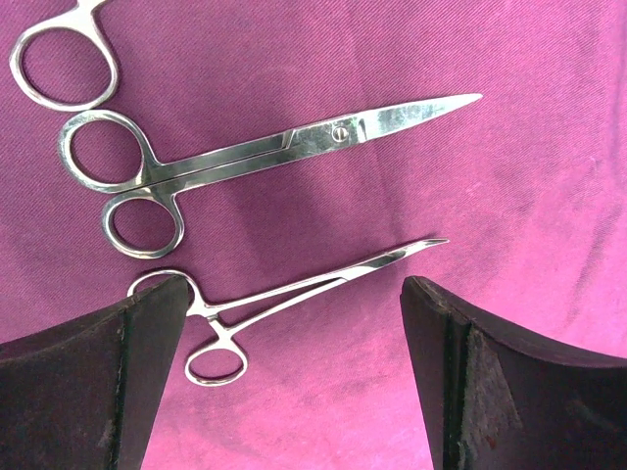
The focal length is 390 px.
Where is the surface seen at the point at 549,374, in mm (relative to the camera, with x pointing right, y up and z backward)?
(37, -21, -60)

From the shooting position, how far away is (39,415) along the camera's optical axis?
65mm

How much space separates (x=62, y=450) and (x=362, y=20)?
12.8 cm

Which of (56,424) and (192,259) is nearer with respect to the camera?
(56,424)

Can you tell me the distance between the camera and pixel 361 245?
0.149 meters

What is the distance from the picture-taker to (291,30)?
112 mm

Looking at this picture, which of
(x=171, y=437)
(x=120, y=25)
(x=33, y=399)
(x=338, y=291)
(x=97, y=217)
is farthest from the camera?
(x=171, y=437)

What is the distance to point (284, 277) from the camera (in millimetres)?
152

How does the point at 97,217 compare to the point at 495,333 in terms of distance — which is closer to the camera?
the point at 495,333

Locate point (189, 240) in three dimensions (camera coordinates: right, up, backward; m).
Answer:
(-0.045, -0.001, -0.141)

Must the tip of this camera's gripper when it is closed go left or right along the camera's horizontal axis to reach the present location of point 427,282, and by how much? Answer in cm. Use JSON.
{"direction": "right", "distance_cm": 4.7}

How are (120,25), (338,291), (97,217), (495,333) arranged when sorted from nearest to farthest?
1. (495,333)
2. (120,25)
3. (97,217)
4. (338,291)

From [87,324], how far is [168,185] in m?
0.054

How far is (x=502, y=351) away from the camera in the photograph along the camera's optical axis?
0.075 metres

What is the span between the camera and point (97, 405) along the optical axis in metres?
0.083

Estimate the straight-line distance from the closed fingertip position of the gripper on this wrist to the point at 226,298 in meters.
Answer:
0.028

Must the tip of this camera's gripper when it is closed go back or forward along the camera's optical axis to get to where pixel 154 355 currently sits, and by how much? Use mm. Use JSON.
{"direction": "back", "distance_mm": 34}

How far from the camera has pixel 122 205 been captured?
132 mm

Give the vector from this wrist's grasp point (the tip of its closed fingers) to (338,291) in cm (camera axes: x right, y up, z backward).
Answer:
(1.8, -0.5, -0.9)

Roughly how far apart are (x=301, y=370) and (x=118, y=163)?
0.116 metres

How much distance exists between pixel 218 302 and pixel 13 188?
79mm

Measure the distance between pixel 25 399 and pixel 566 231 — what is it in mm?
178

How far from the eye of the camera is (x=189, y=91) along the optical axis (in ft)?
0.384

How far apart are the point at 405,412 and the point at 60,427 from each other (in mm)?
169

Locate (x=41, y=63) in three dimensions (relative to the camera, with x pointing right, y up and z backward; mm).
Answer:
(-78, 50, -109)

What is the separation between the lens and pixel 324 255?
5.88 inches

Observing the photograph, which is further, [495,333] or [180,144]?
[180,144]
